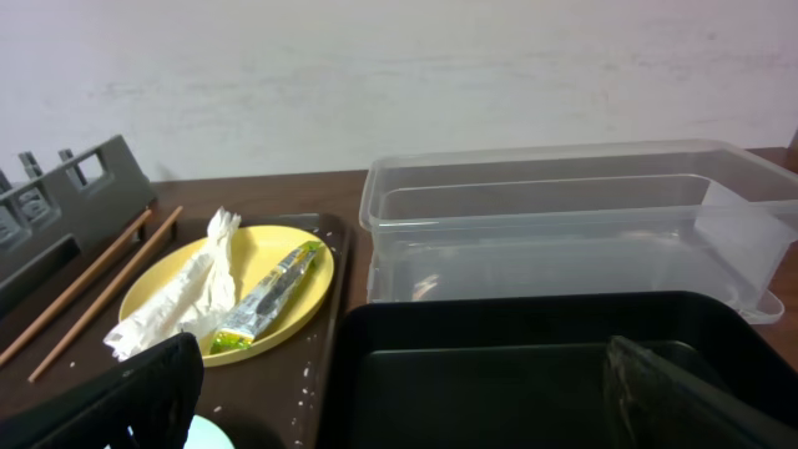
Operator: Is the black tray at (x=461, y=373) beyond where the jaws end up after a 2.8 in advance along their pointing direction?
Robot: yes
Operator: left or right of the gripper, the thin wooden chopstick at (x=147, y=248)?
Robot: left
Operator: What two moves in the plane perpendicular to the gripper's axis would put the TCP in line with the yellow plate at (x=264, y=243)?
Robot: left 5.5 in, down 4.9 in
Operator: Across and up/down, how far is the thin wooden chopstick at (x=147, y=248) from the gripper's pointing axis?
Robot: left 10.6 in, down 5.3 in
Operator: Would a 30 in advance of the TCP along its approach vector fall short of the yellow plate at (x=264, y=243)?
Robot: no
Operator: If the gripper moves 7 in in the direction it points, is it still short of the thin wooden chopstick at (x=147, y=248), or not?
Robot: yes
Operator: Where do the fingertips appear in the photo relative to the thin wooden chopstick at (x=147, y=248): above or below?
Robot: below
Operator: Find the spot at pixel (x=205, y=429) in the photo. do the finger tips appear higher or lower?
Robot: higher
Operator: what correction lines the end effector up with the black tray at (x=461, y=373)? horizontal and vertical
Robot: right 1.8 in, down 5.6 in
